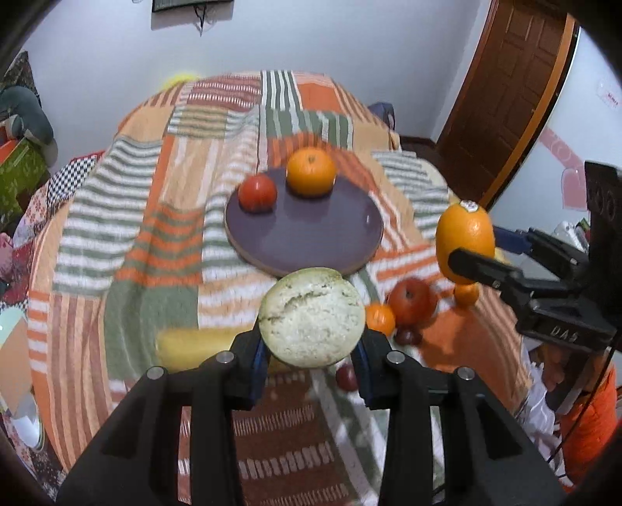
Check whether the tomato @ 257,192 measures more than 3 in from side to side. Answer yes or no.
no
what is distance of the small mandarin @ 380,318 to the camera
0.197 m
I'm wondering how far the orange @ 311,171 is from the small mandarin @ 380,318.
0.193 m
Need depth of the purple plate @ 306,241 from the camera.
0.273 m
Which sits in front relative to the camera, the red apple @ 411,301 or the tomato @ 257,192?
the red apple
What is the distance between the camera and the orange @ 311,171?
0.288 m
